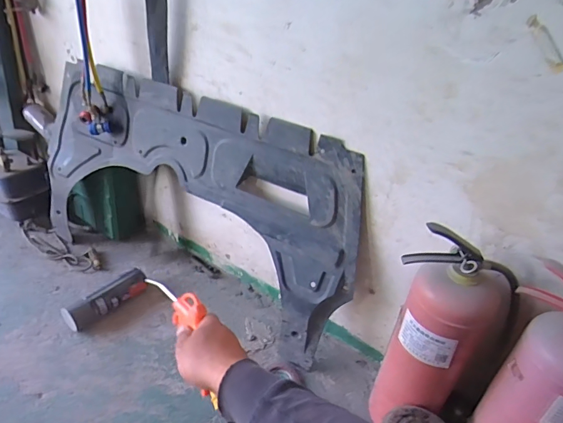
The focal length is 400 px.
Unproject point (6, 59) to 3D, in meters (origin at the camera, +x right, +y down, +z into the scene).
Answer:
(-0.830, -0.460, 1.220)

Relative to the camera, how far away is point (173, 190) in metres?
1.11

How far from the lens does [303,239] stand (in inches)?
32.63

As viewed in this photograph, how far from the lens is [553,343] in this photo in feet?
1.78

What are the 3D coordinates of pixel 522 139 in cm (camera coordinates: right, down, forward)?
(34.6, -10.3, 58.0)

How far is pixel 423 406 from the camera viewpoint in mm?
720

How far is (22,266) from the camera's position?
1102mm

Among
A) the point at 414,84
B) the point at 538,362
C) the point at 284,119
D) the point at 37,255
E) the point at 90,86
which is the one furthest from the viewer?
the point at 37,255

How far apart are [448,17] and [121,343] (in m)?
0.92

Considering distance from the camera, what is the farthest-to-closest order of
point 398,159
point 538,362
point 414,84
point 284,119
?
point 284,119 > point 398,159 > point 414,84 > point 538,362

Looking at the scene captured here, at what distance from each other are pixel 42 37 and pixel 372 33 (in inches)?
40.36

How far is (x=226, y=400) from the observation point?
1.433 ft

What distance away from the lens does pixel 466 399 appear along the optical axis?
77.3 centimetres

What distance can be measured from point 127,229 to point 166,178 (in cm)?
22.9

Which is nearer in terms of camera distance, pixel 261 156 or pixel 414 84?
pixel 414 84

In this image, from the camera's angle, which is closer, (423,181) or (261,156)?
(423,181)

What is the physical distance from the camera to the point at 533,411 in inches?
22.66

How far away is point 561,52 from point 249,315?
81.8cm

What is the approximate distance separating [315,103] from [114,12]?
0.58 meters

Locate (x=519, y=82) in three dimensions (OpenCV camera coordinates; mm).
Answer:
(328, -178, 557)

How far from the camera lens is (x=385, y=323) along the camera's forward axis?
0.87 metres

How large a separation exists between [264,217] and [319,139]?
0.677ft

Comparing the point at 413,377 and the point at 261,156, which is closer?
the point at 413,377
